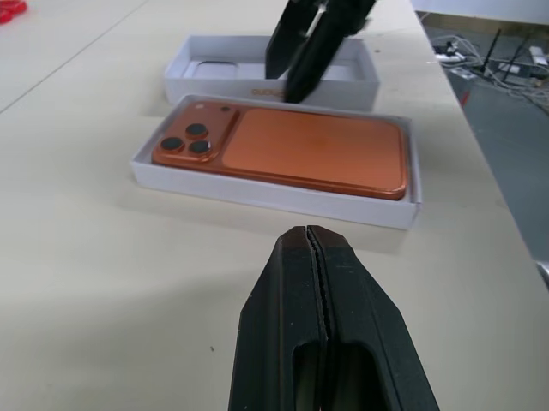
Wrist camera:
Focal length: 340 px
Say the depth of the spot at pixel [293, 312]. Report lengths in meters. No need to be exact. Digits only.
0.06
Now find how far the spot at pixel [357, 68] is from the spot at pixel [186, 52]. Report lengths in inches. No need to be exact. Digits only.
7
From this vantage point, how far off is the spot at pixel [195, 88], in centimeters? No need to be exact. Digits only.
28
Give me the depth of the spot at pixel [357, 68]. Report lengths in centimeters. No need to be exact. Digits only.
34
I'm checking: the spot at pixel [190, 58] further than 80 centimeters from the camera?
nope
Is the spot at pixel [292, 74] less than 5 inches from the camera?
nope
